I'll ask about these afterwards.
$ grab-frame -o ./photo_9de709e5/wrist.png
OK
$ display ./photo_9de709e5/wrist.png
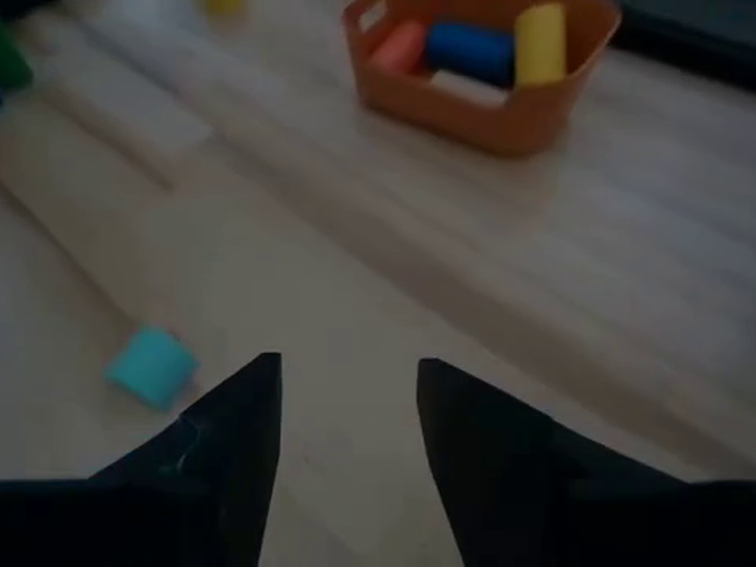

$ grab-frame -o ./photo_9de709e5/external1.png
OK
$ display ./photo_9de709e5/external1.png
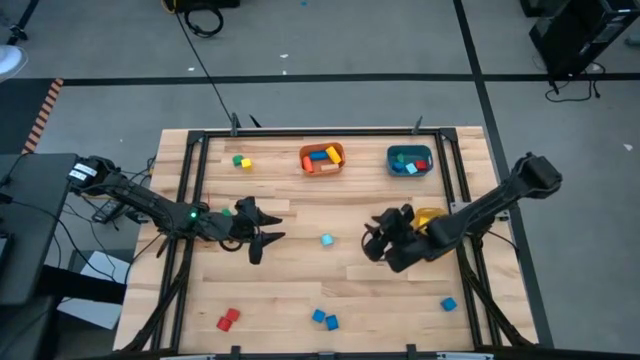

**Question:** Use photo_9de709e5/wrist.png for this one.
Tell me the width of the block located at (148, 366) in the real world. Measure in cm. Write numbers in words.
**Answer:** Four centimetres

